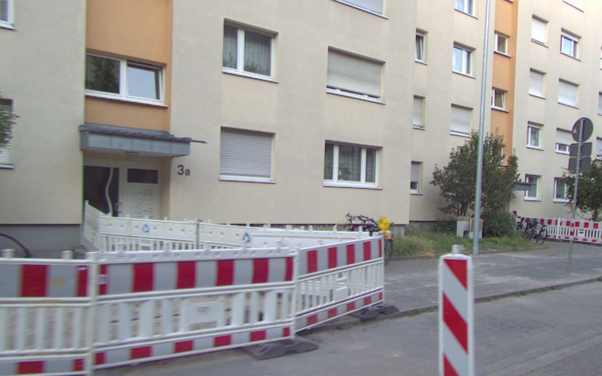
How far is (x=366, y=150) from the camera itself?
1589 centimetres

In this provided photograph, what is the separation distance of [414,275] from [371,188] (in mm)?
6078

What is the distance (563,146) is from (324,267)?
2760cm

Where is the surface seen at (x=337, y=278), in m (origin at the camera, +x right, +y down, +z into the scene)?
(0.47, 1.09, 5.92)

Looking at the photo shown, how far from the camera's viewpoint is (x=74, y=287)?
3.73 meters

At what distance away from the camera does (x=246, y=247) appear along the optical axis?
7972mm

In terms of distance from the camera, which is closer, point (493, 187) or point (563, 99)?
point (493, 187)

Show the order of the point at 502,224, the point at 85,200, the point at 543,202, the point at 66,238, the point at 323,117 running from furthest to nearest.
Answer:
1. the point at 543,202
2. the point at 502,224
3. the point at 323,117
4. the point at 85,200
5. the point at 66,238

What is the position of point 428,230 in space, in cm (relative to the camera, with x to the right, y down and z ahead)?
(494, 160, 1833)

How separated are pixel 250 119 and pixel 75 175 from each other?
15.5 ft

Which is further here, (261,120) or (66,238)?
(261,120)

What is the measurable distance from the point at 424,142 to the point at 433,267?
10.5m

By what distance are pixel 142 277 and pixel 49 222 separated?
24.5 ft

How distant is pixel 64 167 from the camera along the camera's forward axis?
10541 millimetres

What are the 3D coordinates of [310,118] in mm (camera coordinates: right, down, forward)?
(271, -1980, 14347)

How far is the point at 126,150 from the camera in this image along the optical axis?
35.6 ft

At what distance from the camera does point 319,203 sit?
14.5 metres

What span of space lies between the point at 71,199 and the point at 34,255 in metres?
1.39

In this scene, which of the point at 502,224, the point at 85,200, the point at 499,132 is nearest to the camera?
the point at 85,200

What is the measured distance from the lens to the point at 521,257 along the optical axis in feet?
46.2

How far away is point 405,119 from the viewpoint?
54.7 ft

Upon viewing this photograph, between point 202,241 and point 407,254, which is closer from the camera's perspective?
point 202,241

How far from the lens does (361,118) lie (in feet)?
50.8
